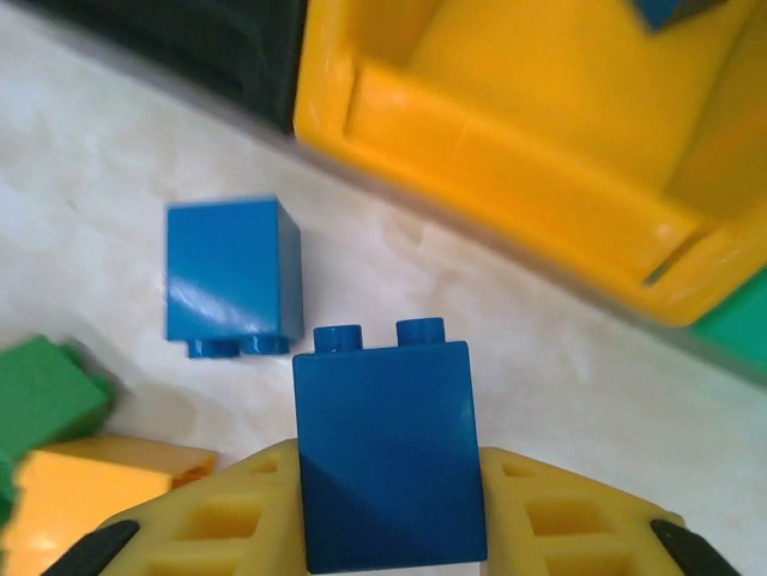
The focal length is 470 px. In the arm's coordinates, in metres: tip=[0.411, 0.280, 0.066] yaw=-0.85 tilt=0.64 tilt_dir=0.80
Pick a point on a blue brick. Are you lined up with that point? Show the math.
Blue brick: at (390, 450)
Going straight down, the gripper lands at: (386, 471)
Gap right in the picture ≈ 0.001 m
Gap up in the picture ≈ 0.006 m
Picture right, in the arm's axes = (cos(yaw), sin(yaw)) = (cos(-0.85), sin(-0.85)) = (0.660, -0.751)
Picture up, in the arm's axes = (-sin(yaw), cos(yaw)) = (0.751, 0.660)
Move = gap right * picture right + gap up * picture up = 0.001 * (0.660, -0.751) + 0.006 * (0.751, 0.660) = (0.005, 0.003) m
Target = tip + move = (0.411, 0.280) + (0.005, 0.003) = (0.416, 0.283) m
Length of the move = sqrt(0.005^2 + 0.003^2) = 0.006 m
Lined up (within 0.02 m)? 0.006 < 0.02, so yes
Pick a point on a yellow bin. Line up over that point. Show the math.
Yellow bin: at (503, 162)
Going straight down, the gripper lands at: (386, 471)
Gap right in the picture ≈ 0.029 m
Gap up in the picture ≈ 0.071 m
Picture right, in the arm's axes = (cos(yaw), sin(yaw)) = (cos(-0.85), sin(-0.85)) = (0.660, -0.751)
Picture up, in the arm's axes = (-sin(yaw), cos(yaw)) = (0.751, 0.660)
Move = gap right * picture right + gap up * picture up = 0.029 * (0.660, -0.751) + 0.071 * (0.751, 0.660) = (0.072, 0.025) m
Target = tip + move = (0.411, 0.280) + (0.072, 0.025) = (0.483, 0.305) m
Length of the move = sqrt(0.072^2 + 0.025^2) = 0.076 m
Lined up before moving (within 0.02 m)? 0.076 >= 0.02, so no
